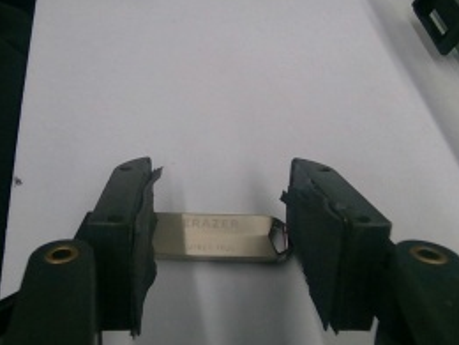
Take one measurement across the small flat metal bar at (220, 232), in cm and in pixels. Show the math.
True span ~ 1.1 cm
Edges: (220, 259), (221, 215)
Span in pixels = sqrt((221 - 220)**2 + (259 - 215)**2) = 44 px
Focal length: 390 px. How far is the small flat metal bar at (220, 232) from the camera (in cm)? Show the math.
Depth = focal length * true span / span in pixels = 390 * 1.1 / 44 = 9.8 cm
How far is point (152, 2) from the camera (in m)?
0.161
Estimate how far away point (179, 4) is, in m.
0.161
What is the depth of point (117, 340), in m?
0.095
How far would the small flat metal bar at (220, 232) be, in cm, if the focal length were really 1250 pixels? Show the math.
Depth = focal length * true span / span in pixels = 1250 * 1.1 / 44 = 31.2 cm
